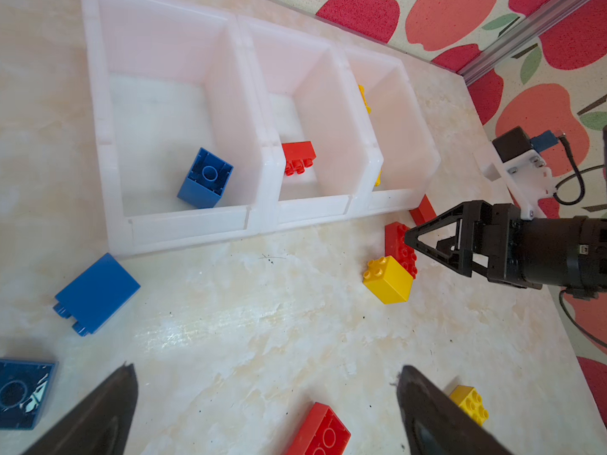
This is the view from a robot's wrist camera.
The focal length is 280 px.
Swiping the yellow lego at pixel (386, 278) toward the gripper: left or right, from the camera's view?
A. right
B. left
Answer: B
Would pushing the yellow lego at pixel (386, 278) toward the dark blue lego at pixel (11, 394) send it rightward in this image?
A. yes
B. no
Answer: B
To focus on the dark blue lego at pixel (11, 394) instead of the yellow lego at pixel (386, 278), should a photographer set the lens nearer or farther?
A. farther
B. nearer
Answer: B
